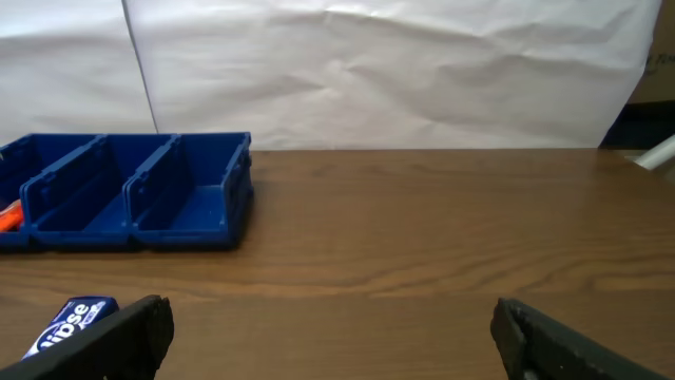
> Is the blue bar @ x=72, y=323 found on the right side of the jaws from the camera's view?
Nope
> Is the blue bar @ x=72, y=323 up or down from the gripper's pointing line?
Down
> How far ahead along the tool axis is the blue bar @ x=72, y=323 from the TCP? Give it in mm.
107 millimeters
